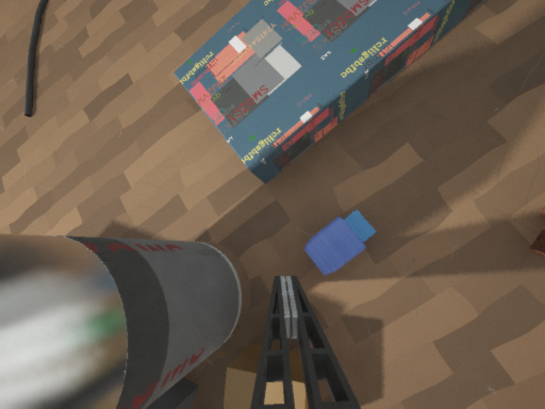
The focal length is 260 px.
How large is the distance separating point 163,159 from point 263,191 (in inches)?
3.14

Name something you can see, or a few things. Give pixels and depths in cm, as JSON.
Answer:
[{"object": "bottle", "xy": [111, 317], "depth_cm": 6.1}, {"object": "box", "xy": [306, 68], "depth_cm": 13.2}, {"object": "plug", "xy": [339, 242], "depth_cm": 13.0}, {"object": "block", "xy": [246, 379], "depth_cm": 11.4}]

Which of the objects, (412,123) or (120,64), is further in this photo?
(120,64)

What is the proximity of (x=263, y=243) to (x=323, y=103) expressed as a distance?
0.275ft

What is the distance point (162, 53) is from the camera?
199 millimetres

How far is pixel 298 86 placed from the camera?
0.431 feet

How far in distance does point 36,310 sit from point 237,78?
0.432ft

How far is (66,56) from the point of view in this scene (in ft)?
0.745

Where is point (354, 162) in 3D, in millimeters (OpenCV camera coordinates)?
(48, -24, 148)

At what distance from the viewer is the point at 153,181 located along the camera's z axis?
181mm

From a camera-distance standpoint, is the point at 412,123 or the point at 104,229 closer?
the point at 412,123

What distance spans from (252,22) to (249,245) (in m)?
0.129

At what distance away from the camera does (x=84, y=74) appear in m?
0.217

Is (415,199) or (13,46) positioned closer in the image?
(415,199)

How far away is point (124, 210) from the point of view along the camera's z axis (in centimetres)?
18.4

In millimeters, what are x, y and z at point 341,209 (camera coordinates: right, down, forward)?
(39, 3, 145)

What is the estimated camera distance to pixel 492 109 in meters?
0.134

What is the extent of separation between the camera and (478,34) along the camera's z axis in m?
0.142
